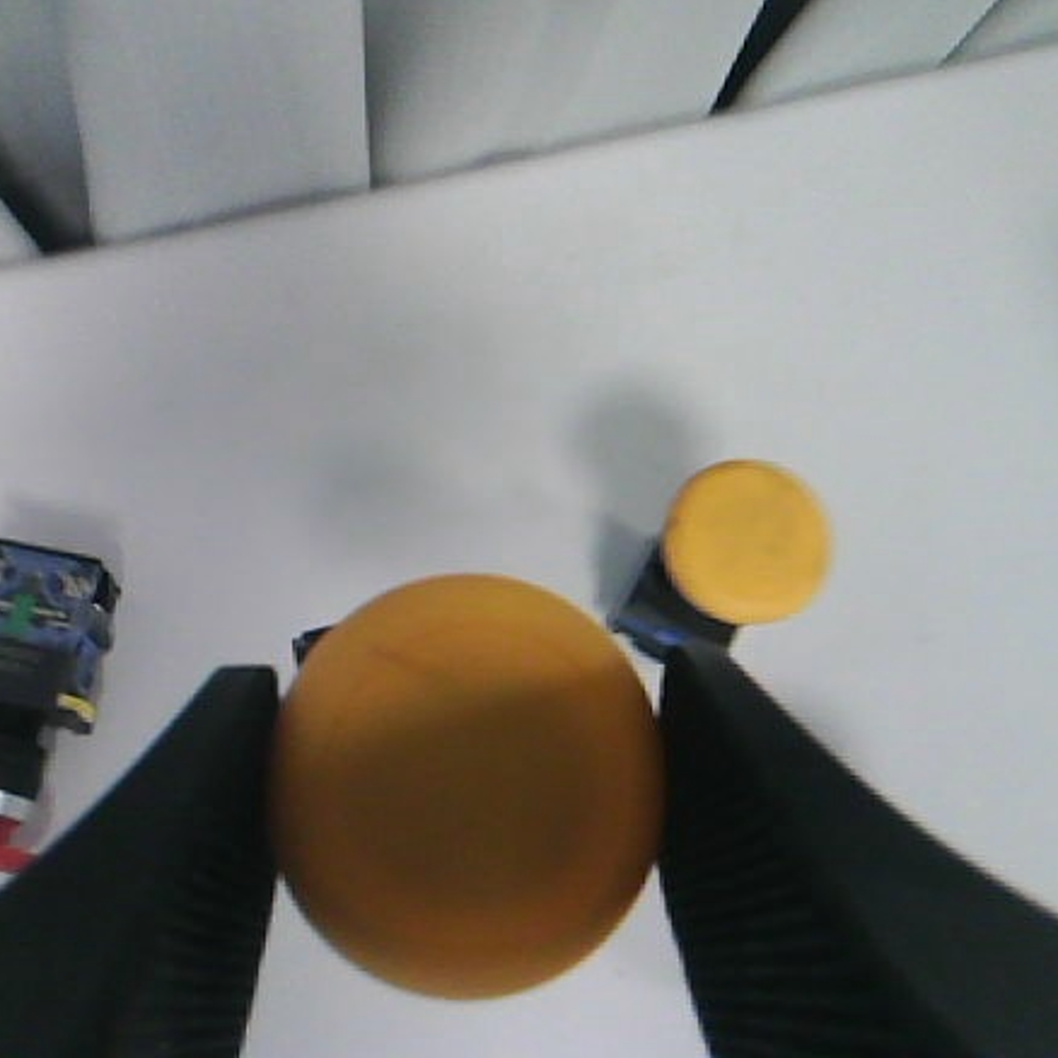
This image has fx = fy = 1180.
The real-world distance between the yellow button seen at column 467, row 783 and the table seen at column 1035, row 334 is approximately 337mm.
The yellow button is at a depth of 104mm.
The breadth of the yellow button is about 35mm.
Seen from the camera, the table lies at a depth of 386mm.
